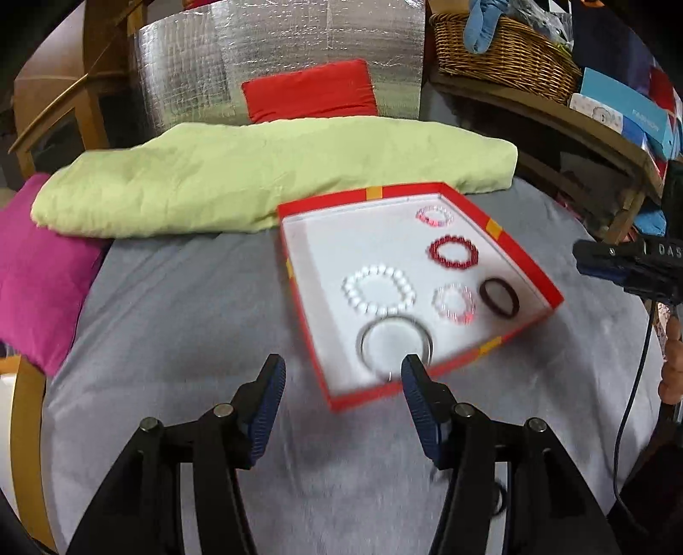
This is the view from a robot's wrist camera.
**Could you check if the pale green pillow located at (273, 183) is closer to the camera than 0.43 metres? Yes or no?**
yes

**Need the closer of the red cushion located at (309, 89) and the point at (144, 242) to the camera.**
the point at (144, 242)

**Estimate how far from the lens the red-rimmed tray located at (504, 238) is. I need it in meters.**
about 0.285 metres

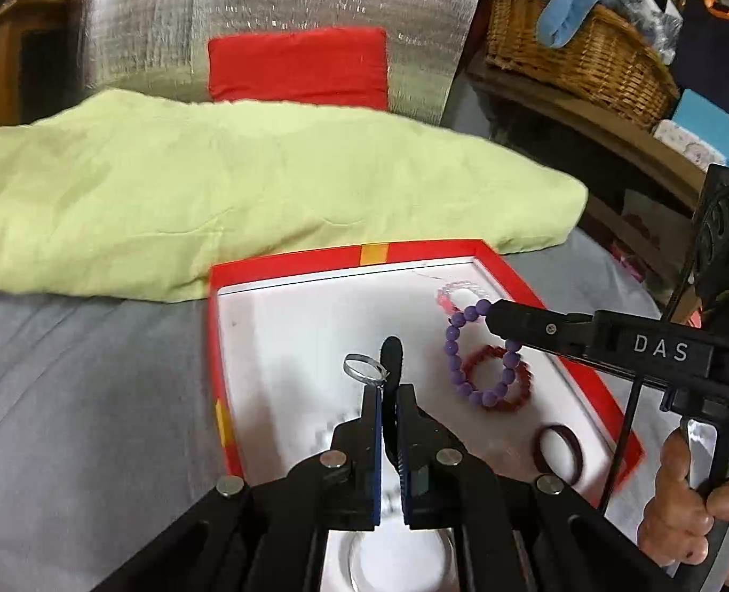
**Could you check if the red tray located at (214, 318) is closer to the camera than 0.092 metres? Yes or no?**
no

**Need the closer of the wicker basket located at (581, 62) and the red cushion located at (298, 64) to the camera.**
the wicker basket

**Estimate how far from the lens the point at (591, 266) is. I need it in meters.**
about 0.418 metres

